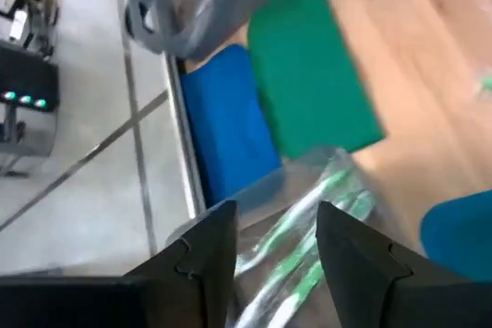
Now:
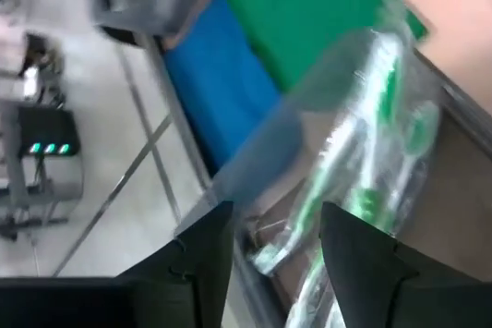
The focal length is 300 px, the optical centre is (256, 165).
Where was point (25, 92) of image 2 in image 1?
[11, 33]
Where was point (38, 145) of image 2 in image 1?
[13, 93]
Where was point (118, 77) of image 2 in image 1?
[115, 42]
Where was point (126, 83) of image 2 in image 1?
[121, 50]
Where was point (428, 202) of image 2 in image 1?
hidden
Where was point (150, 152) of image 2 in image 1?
[131, 129]
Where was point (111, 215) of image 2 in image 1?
[76, 180]
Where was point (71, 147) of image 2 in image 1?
[48, 103]
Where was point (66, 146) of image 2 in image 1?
[43, 101]
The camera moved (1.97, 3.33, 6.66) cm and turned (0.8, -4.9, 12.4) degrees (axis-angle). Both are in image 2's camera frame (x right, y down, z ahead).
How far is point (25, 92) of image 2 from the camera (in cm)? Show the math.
Same point in image 1: (11, 33)
Lens distortion: small
Corrected for the turn = (11, 33) rotated by (-0.8, 4.9, -12.4) degrees = (32, 95)
Parallax in x = 32 - 25 = 7 px, too small to triangulate
Depth by eye ~ 330.4 cm
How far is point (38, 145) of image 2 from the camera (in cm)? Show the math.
Same point in image 1: (13, 93)
Lens distortion: small
Corrected for the turn = (13, 93) rotated by (-0.8, 4.9, -12.4) degrees = (45, 149)
Parallax in x = 45 - 38 = 7 px, too small to triangulate
Depth by eye ~ 280.6 cm
